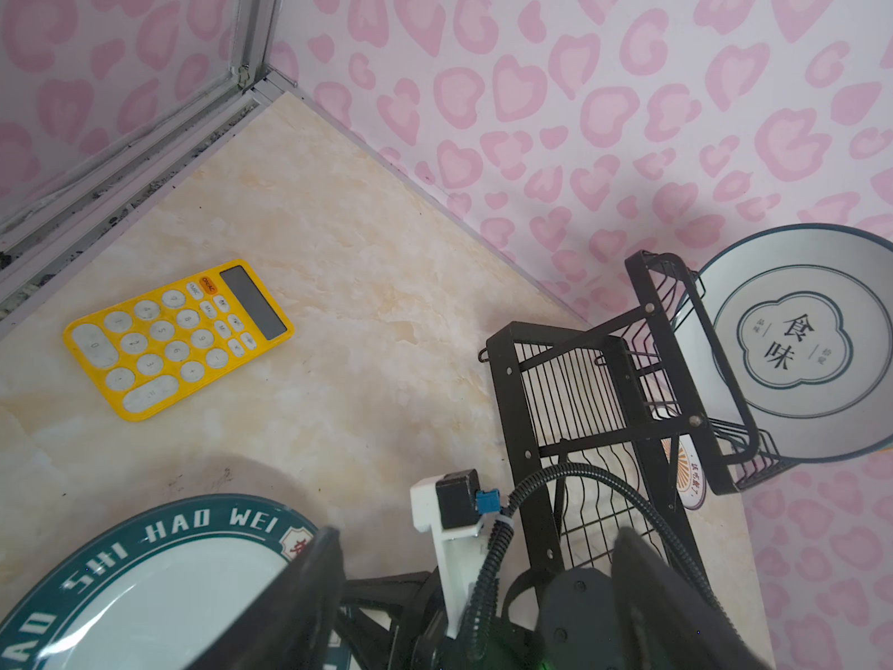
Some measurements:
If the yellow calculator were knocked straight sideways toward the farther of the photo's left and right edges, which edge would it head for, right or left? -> right
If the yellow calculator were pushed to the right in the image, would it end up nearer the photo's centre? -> yes
